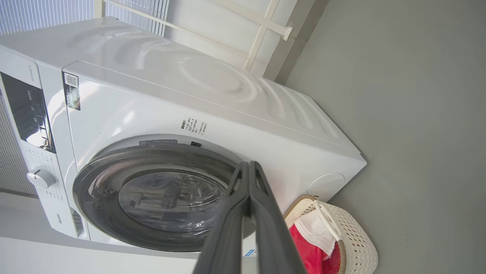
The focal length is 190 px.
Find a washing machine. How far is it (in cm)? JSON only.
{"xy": [141, 118], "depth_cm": 37.2}
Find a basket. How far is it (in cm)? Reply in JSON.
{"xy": [357, 247], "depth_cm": 39.5}
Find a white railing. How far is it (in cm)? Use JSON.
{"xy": [264, 20], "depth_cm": 105.5}
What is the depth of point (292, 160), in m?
0.47
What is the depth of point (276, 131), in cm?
43.2
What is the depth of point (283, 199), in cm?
55.4
